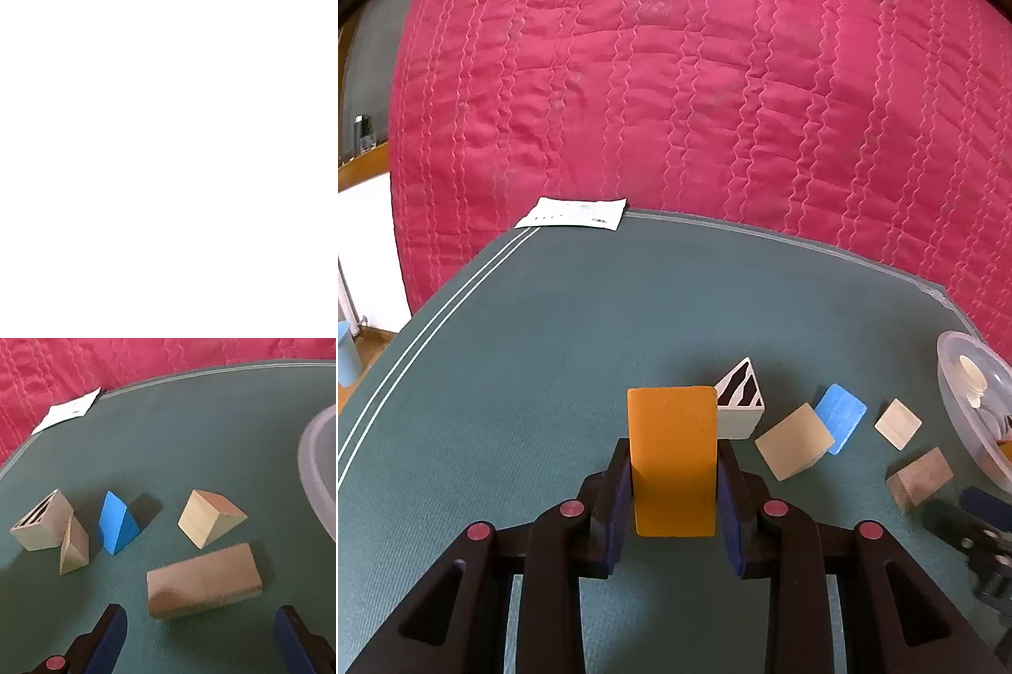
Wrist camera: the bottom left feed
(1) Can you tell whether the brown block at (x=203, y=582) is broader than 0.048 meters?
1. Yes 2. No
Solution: 2. No
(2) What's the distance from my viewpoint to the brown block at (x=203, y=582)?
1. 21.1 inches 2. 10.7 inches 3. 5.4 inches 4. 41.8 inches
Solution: 3. 5.4 inches
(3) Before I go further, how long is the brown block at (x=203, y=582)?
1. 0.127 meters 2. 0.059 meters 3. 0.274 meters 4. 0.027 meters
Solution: 2. 0.059 meters
